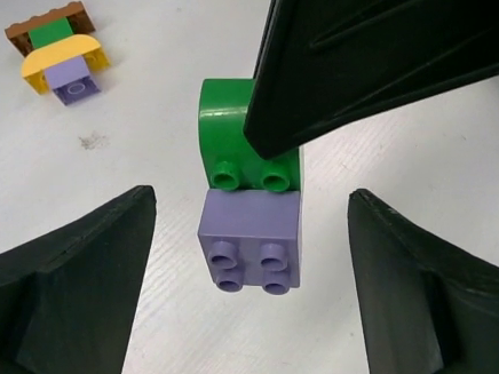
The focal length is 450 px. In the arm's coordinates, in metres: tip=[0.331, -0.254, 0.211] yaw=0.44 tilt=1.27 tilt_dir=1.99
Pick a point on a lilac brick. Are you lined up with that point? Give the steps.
Lilac brick: pixel (252, 231)
Spot straight below the gripper: (248, 197)
Error right in the image ~ 0.001 m
Error up in the image ~ -0.014 m
Image right, in the arm's axes = (cos(yaw), sin(yaw)) = (cos(0.44), sin(0.44)) = (0.905, 0.426)
Image up, in the arm's axes = (-sin(yaw), cos(yaw)) = (-0.426, 0.905)
Move = error right * image right + error up * image up = 0.001 * (0.905, 0.426) + (-0.014) * (-0.426, 0.905) = (0.007, -0.012) m
Goal = tip + move = (0.331, -0.254) + (0.007, -0.012) = (0.338, -0.266) m
Length of the move = sqrt(0.007**2 + (-0.012)**2) = 0.014 m
Lined up (within 0.02 m)? 0.014 < 0.02, so yes
